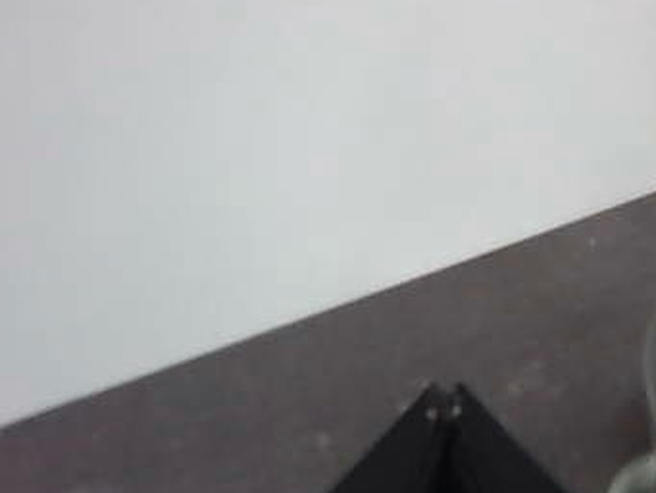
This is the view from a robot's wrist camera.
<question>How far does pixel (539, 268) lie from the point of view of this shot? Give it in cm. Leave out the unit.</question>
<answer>76.9</answer>
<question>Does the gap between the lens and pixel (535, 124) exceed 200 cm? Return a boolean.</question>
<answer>False</answer>
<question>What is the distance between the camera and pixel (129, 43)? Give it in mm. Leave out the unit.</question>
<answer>722</answer>
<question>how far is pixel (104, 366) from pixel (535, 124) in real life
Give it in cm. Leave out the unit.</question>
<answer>45.2</answer>
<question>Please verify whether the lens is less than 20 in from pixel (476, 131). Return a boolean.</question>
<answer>False</answer>
